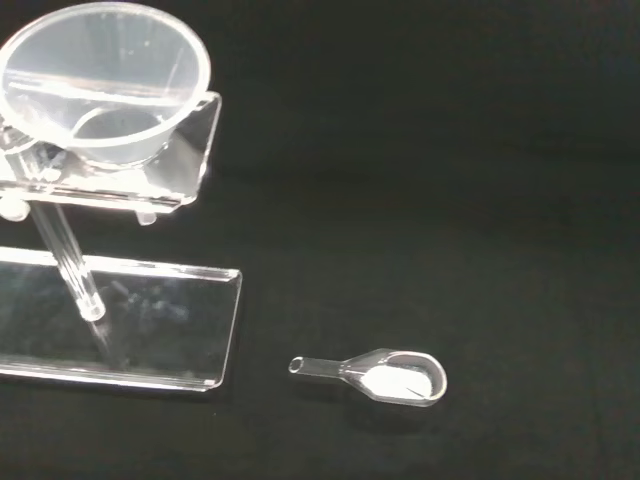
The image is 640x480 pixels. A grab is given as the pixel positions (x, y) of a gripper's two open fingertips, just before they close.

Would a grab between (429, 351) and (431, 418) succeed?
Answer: Yes

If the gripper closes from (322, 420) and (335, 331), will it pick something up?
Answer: No

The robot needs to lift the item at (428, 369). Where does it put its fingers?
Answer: [[367, 343], [439, 415]]

